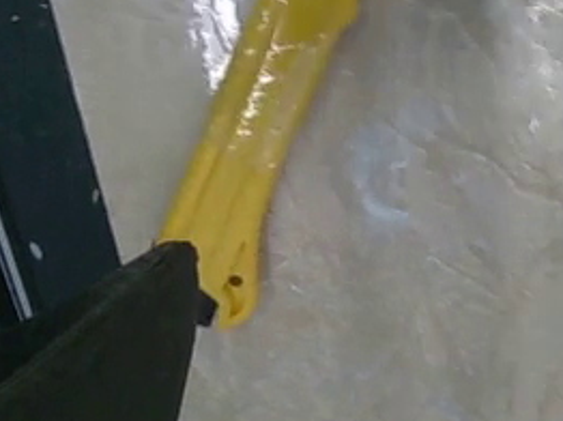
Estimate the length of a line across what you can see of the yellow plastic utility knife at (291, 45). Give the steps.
Physical size ≈ 2.4 cm
Endpoints: (243, 28), (330, 59)
Apparent size = sqrt((330 - 243)^2 + (59 - 28)^2) = 92 px
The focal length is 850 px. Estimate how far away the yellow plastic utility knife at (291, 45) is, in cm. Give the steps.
Depth = focal length * physical size / apparent size = 850 * 2.4 / 92 = 22.2 cm
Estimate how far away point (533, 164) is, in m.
0.24
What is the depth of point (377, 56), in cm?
22.9
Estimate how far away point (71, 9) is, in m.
0.22
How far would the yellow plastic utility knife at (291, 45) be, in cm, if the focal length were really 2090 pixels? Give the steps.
Depth = focal length * physical size / apparent size = 2090 * 2.4 / 92 = 54.5 cm
